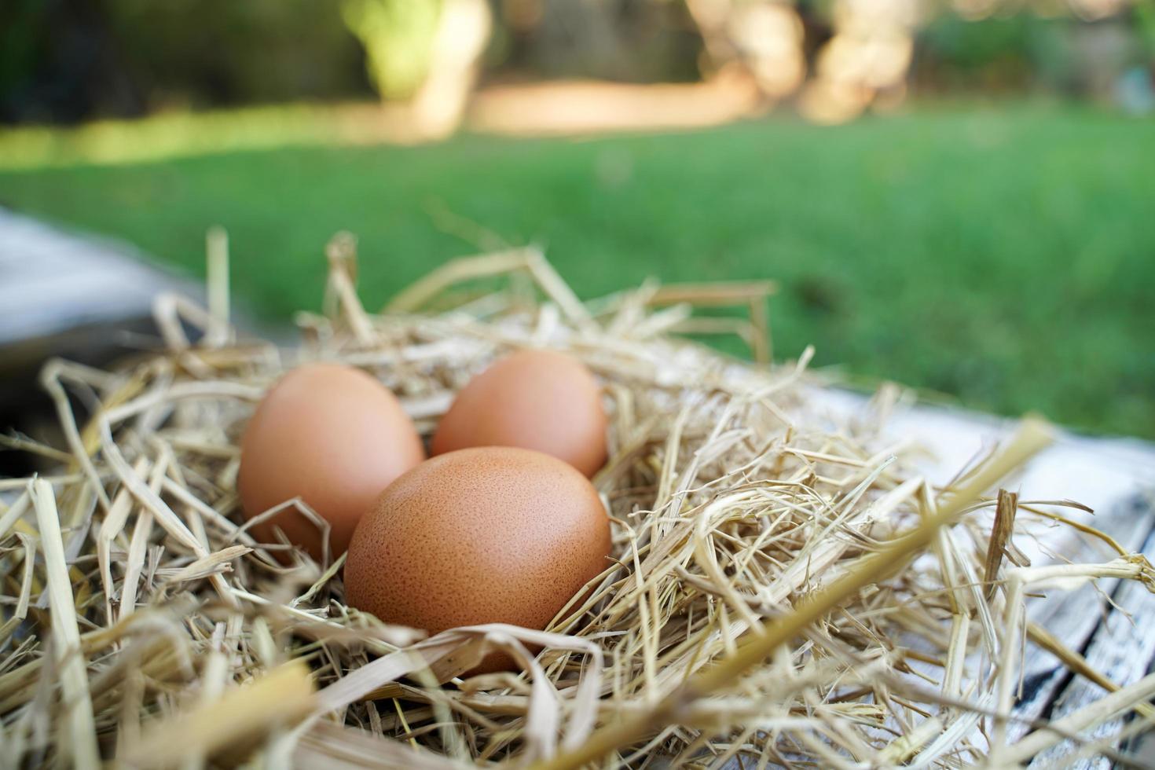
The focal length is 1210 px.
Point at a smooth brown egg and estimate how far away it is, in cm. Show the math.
Location: (479, 544)
Edges: (346, 572), (606, 516)
Apparent span = sqrt((606 - 346)^2 + (572 - 516)^2) = 266 px
Real span ≈ 5.4 cm
Depth = focal length * real span / apparent span = 1210 * 5.4 / 266 = 24.6 cm
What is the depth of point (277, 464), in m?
0.28
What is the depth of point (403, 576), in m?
0.24
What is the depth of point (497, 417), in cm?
29.3
